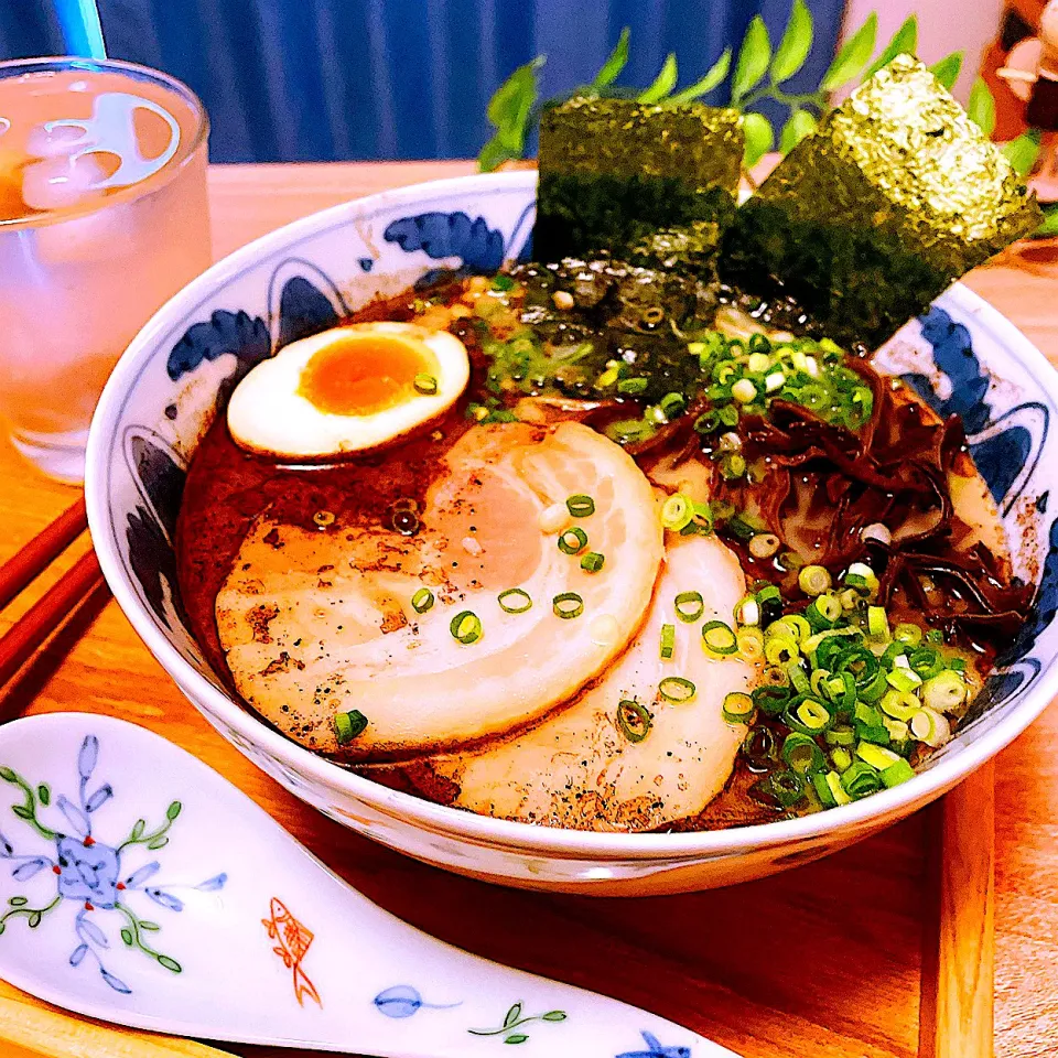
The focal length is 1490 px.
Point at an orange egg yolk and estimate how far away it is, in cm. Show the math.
Pixel: (365, 374)
Endpoints: (298, 388), (433, 358)
Span in the image = √((433 − 298)² + (388 − 358)²) = 138 px
Real span ≈ 3.1 cm
Depth = focal length × real span / span in the image = 1490 × 3.1 / 138 = 33.5 cm
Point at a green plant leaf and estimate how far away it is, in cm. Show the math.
Pixel: (511, 115)
Endpoints: (487, 171), (538, 55)
Span in the image = √((538 − 487)² + (171 − 55)²) = 127 px
Real span ≈ 3.8 cm
Depth = focal length × real span / span in the image = 1490 × 3.8 / 127 = 44.6 cm
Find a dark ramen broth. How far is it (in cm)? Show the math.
Pixel: (778, 442)
Endpoints: (190, 488), (1003, 561)
Span in the image = √((1003 − 190)² + (561 − 488)²) = 816 px
Real span ≈ 17.1 cm
Depth = focal length × real span / span in the image = 1490 × 17.1 / 816 = 31.2 cm
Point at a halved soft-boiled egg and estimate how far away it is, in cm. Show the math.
Pixel: (347, 390)
Endpoints: (228, 423), (468, 359)
Span in the image = √((468 − 228)² + (423 − 359)²) = 248 px
Real span ≈ 5.5 cm
Depth = focal length × real span / span in the image = 1490 × 5.5 / 248 = 33.0 cm
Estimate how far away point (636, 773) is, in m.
0.270
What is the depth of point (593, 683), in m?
0.280
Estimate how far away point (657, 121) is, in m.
0.349
